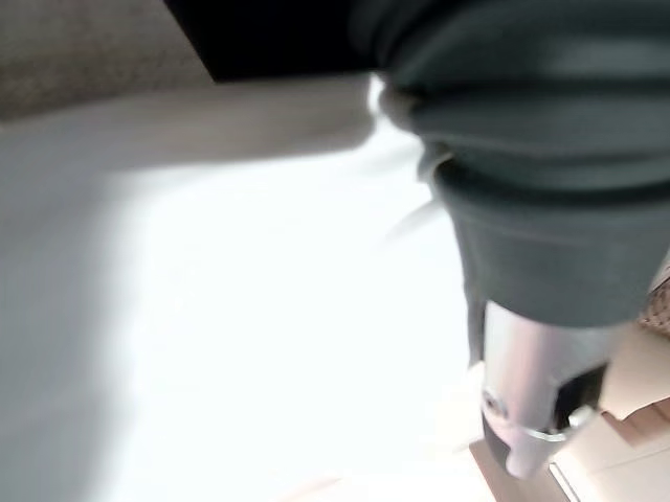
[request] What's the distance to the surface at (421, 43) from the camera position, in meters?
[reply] 0.080
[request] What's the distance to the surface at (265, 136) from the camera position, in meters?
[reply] 0.090
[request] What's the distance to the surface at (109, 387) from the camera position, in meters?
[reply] 0.106
